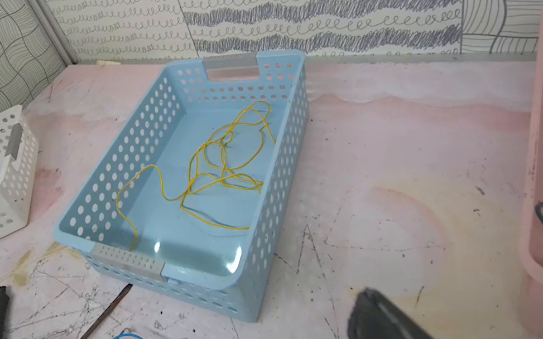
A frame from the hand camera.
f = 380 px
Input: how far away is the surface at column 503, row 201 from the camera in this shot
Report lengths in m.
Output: 0.403 m
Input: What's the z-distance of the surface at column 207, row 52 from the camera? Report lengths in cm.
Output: 69.3 cm
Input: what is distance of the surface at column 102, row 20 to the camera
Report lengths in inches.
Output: 28.2 in
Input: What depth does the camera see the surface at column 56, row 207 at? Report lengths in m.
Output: 0.498 m
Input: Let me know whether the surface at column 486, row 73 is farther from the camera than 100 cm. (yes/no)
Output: No
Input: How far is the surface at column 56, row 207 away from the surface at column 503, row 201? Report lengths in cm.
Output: 50.9 cm
